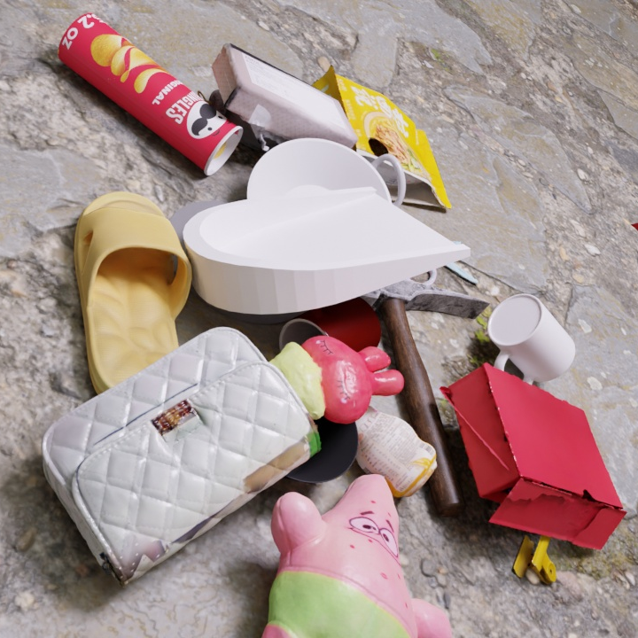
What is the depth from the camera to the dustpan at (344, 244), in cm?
83.1
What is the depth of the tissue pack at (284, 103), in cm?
99.4
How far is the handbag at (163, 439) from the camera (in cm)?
64.1
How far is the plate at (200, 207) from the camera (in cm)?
90.3
